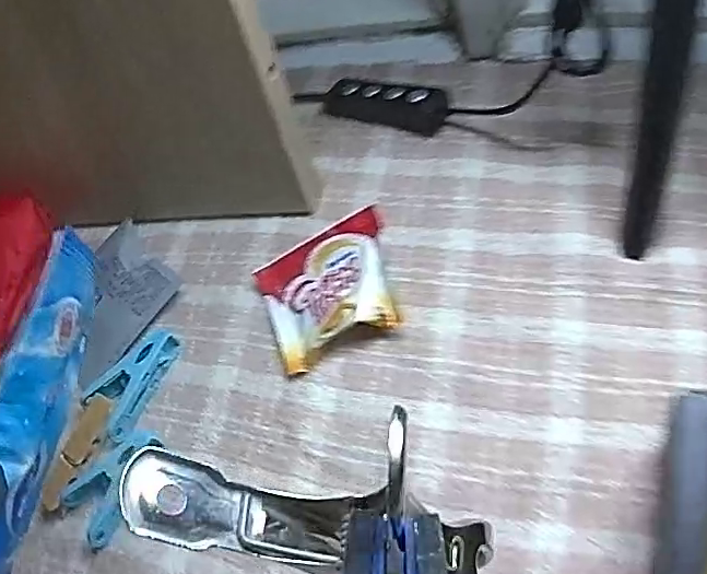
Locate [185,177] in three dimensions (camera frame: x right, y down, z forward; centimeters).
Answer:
(-7.7, -5.1, 30.1)

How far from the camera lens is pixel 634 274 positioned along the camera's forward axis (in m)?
0.24

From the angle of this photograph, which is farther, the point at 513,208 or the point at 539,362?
the point at 513,208

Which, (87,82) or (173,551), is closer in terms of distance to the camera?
(173,551)

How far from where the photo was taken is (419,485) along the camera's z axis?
0.726 feet

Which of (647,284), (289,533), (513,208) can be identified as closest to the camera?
(289,533)

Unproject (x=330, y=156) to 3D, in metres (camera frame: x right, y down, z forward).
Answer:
(-0.011, -0.062, 0.317)

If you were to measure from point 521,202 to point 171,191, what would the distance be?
16.1cm

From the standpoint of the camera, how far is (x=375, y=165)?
0.31m

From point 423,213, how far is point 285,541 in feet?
0.58

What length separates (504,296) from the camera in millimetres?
250

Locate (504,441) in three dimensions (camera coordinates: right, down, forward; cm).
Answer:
(5.1, 5.2, 22.1)

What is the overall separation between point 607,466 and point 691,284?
78 mm

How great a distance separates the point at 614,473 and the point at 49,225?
0.975 ft

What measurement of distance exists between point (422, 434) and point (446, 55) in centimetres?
20.0

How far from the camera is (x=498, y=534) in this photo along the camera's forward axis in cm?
20.5

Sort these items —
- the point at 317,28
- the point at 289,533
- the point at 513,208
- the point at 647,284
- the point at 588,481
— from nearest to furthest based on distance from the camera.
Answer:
the point at 289,533 < the point at 588,481 < the point at 647,284 < the point at 513,208 < the point at 317,28

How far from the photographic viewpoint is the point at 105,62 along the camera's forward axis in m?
0.26

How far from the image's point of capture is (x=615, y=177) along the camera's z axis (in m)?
0.26

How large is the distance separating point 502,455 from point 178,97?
19.0cm

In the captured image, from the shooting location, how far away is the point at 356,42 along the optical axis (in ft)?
1.17

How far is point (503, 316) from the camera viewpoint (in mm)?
246

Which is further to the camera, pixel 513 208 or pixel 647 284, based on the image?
pixel 513 208
